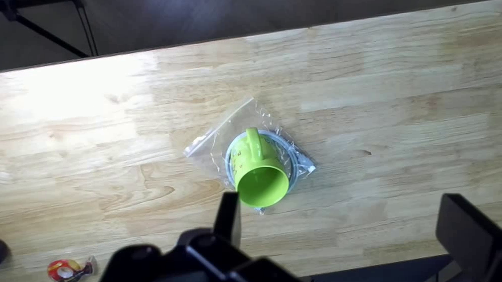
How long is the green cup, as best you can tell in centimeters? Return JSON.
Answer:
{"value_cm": 12.2}
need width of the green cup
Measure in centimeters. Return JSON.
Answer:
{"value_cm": 7.6}
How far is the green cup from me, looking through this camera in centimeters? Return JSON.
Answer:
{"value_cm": 65.8}
